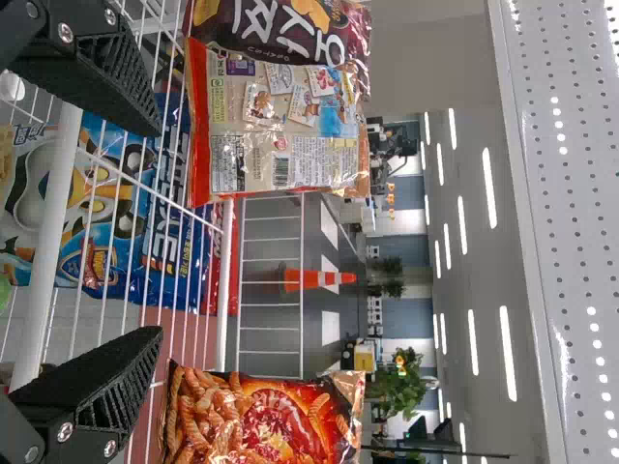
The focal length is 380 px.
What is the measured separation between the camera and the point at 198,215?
0.456 metres

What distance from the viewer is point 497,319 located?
4.697 metres

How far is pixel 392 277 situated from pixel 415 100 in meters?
5.665

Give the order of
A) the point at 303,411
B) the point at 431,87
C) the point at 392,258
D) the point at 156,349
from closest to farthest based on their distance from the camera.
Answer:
the point at 156,349 < the point at 303,411 < the point at 431,87 < the point at 392,258

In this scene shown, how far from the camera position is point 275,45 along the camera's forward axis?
44.4 centimetres

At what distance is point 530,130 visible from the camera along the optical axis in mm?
427

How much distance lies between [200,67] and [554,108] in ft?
1.284

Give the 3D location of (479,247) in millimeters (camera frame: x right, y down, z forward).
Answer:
(2241, 247, 5152)

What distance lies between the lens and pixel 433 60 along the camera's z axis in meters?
1.648

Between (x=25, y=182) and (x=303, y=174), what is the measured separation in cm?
30.3

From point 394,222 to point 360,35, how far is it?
7120 millimetres

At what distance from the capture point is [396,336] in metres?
7.018

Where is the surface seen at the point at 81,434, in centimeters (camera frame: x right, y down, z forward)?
(-5.7, 5.1, 9.3)

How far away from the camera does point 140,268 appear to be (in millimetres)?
419

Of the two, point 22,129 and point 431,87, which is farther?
point 431,87

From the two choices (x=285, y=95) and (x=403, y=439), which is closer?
(x=285, y=95)

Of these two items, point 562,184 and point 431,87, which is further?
point 431,87

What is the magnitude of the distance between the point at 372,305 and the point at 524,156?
7.108m

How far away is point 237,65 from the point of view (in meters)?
0.389

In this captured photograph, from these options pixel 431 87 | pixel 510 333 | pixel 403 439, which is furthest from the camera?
pixel 403 439

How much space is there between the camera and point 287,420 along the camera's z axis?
0.347 meters

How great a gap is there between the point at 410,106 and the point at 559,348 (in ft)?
5.983

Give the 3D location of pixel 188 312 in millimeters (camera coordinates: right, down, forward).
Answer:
(-142, 94, 431)
